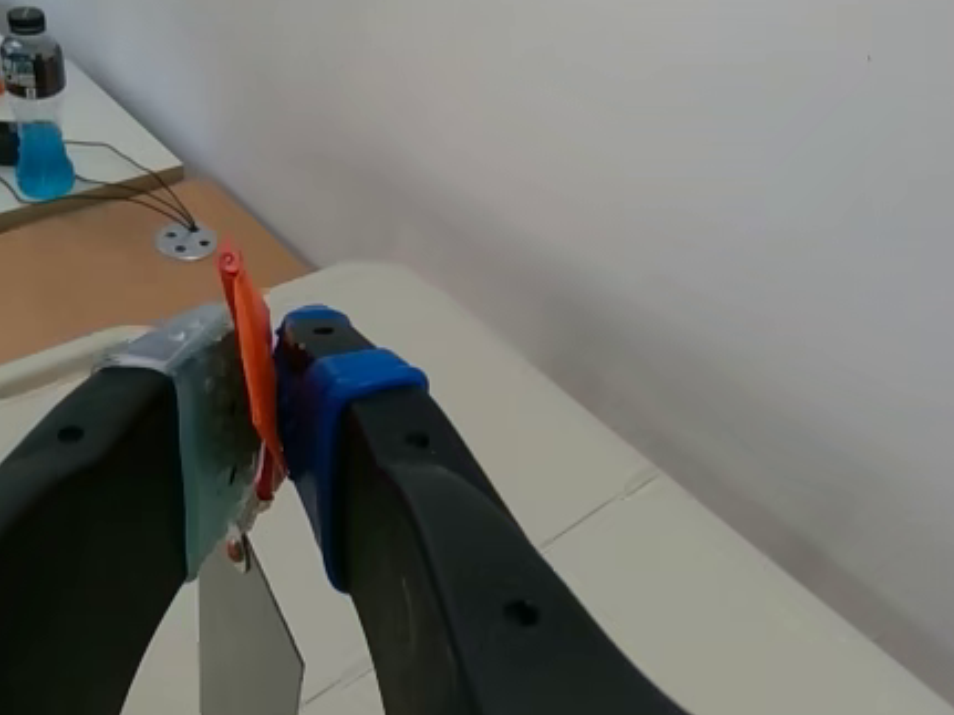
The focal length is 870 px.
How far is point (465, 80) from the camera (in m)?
0.745
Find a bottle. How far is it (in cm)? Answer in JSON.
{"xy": [36, 127], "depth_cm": 104.3}
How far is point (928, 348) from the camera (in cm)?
52.1
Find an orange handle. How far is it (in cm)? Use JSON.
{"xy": [257, 359], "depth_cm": 11.9}
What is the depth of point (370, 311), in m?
0.634
